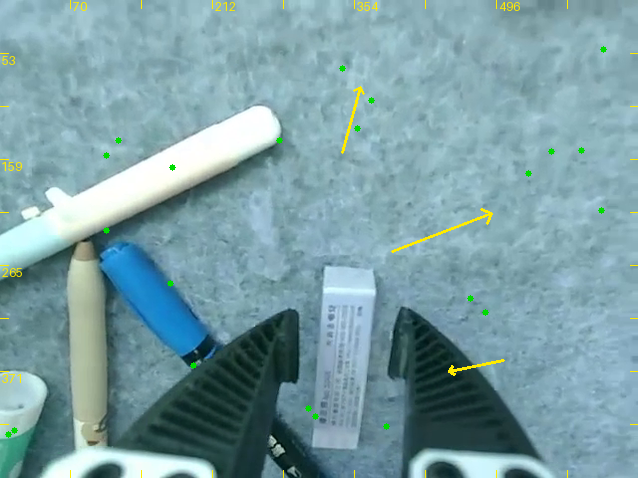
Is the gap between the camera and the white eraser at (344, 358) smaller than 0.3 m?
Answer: Yes
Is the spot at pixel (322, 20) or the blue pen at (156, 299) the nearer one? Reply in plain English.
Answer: Comparing the spot at pixel (322, 20) and the blue pen at (156, 299), the smaller distance from the camera belongs to the spot at pixel (322, 20).
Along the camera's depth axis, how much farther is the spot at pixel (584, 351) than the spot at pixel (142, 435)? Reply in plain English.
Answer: The depth offset of the spot at pixel (584, 351) relative to the spot at pixel (142, 435) is 0.069 m.
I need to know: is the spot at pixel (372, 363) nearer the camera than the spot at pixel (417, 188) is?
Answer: No
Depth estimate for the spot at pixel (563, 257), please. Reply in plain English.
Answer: The spot at pixel (563, 257) appears at a camera distance of 0.137 m.
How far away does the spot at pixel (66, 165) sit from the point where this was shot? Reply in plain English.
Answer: Measured from the camera, the spot at pixel (66, 165) is 0.134 m away.
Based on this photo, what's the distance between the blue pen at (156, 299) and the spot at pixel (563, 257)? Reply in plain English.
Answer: The straight-line distance between the blue pen at (156, 299) and the spot at pixel (563, 257) is 0.126 m.
